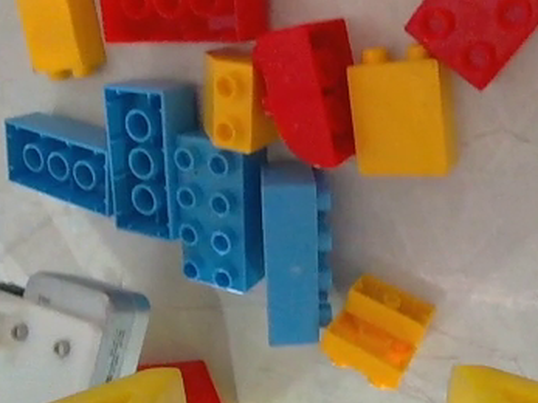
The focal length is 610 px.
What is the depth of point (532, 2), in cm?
17.0
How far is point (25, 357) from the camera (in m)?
0.20
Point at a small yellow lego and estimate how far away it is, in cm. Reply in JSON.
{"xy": [377, 332], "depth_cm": 22.6}
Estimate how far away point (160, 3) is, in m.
0.23
